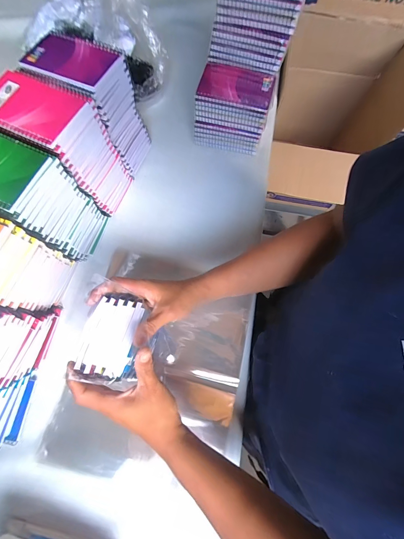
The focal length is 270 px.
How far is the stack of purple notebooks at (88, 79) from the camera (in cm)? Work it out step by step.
Edges: (36, 43), (148, 152)
Real size: about 27.4 cm
Size in the image = sqrt((148 - 36)^2 + (152 - 43)^2) = 156 px
Distance from the camera = focal length * real size / size in the image = 270 * 27.4 / 156 = 47.4 cm
